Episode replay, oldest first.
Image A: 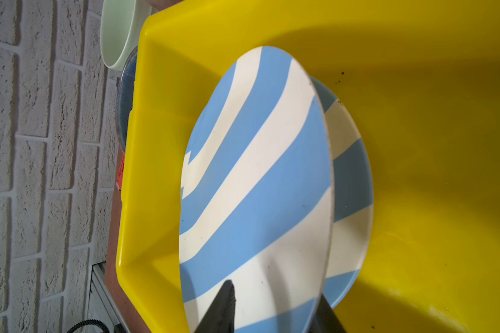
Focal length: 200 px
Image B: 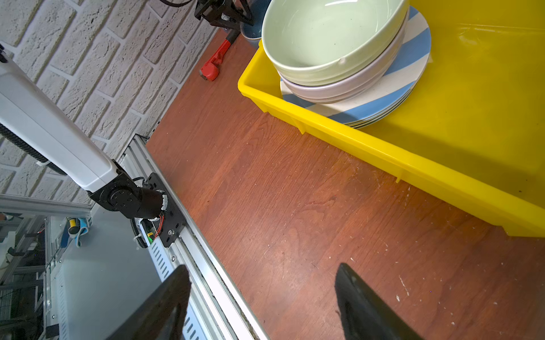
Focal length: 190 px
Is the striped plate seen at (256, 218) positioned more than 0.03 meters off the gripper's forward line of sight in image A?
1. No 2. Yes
1
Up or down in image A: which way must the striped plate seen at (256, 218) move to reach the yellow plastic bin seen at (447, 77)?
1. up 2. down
1
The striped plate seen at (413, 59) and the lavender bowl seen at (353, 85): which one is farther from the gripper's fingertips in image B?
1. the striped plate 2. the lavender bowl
1
